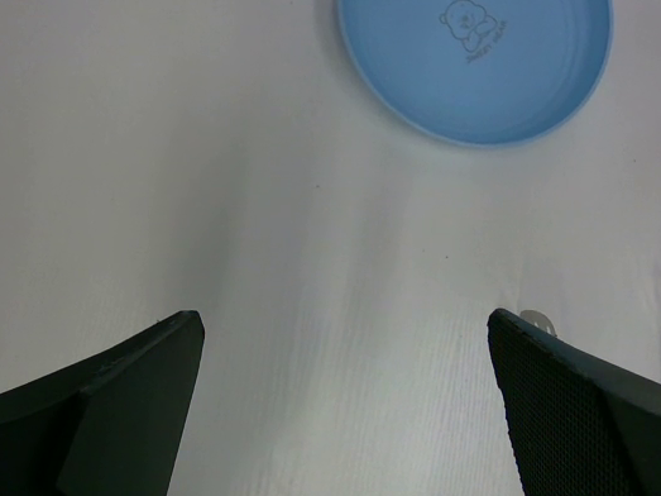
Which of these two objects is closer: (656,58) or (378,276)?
(378,276)

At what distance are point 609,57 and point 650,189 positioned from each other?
10.5 centimetres

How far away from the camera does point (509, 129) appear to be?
0.352 m

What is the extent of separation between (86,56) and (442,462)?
365mm

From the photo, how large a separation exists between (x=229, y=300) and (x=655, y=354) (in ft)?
1.032

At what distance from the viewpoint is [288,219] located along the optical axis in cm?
33.7

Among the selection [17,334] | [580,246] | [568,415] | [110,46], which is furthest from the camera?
[580,246]

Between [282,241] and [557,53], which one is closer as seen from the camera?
[282,241]

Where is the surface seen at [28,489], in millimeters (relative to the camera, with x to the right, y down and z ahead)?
(-44, 35, 71)

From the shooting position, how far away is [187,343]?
0.452 feet

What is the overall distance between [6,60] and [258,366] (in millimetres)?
259

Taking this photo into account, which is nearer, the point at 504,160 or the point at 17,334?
the point at 17,334

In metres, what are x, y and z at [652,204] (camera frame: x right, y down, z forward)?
(0.245, -0.033, 0.370)

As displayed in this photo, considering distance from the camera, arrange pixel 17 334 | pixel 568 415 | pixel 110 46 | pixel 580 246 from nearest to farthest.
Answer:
pixel 568 415 < pixel 17 334 < pixel 110 46 < pixel 580 246

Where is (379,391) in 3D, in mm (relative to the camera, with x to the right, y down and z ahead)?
(34, 98, 334)

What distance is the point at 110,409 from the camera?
3.71 inches

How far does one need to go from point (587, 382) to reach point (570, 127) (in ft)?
1.085

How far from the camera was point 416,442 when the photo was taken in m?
0.335

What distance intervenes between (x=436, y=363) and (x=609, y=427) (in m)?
0.269

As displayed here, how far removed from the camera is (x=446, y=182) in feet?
1.156

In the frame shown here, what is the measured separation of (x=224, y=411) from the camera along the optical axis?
1.056 feet

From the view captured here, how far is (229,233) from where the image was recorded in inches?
13.06

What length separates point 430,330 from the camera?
13.46 inches
